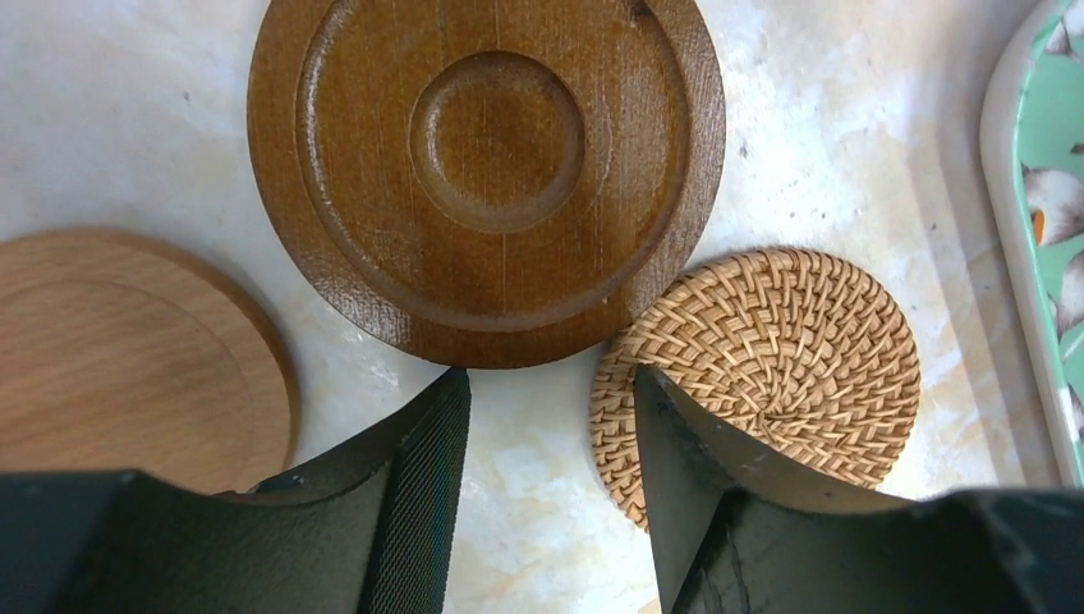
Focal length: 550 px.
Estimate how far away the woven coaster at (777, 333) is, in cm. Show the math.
Actual size ≈ 9.5 cm
Edge pixels: (591, 409), (916, 352)
Size in the image = √((916 - 591)² + (409 - 352)²) = 330 px
Depth = focal length · actual size / size in the image = 550 · 9.5 / 330 = 15.8 cm
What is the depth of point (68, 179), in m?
0.129
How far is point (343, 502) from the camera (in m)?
0.061
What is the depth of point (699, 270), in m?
0.147
